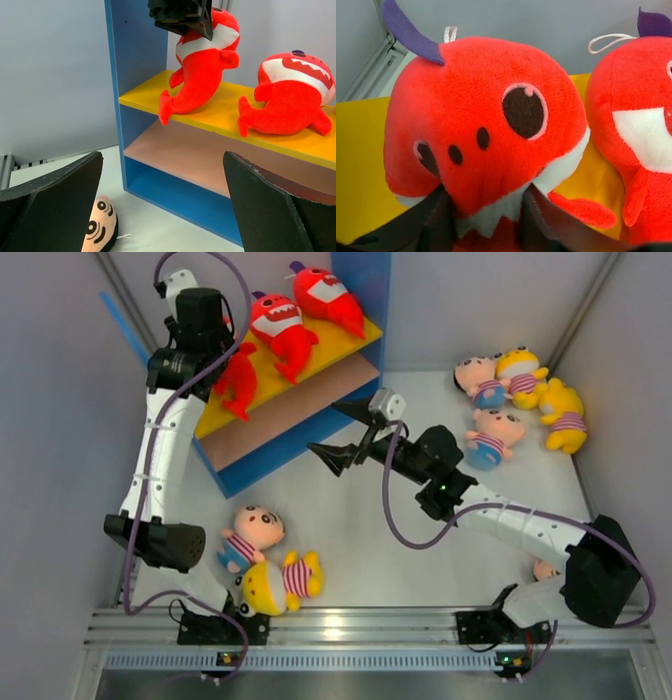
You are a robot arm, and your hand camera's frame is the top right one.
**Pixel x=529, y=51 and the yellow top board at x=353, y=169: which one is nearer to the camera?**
The nearer one is pixel x=529, y=51.

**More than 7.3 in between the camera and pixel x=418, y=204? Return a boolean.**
False

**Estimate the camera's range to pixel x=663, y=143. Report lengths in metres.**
It's about 0.21 m away.

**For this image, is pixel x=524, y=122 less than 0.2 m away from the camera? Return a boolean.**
True

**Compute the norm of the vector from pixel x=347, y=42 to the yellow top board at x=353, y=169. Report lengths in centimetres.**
Close to 36 cm.

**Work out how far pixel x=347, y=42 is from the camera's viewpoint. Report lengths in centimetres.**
It's 51 cm away.

